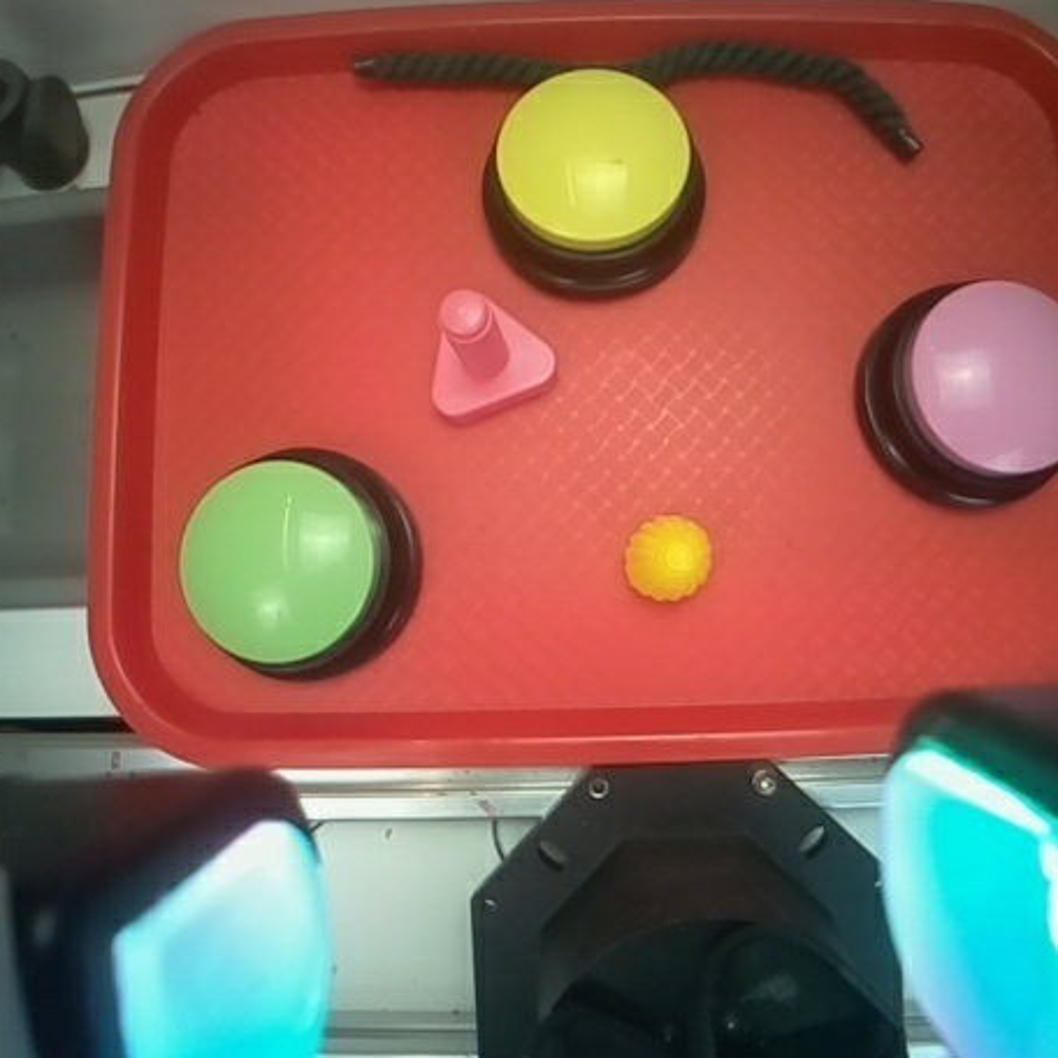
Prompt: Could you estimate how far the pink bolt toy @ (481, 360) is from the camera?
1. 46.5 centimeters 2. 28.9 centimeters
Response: 2.

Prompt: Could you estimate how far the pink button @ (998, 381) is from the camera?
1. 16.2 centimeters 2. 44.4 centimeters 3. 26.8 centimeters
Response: 3.

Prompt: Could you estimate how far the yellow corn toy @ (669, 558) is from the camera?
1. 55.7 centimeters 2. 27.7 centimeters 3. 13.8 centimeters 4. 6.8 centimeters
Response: 2.

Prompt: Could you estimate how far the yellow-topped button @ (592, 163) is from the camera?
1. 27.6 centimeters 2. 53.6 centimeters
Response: 1.

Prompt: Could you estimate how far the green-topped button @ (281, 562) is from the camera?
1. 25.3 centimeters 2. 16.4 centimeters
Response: 1.

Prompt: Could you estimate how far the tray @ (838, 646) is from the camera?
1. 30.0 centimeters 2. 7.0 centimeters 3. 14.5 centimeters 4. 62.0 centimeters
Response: 1.

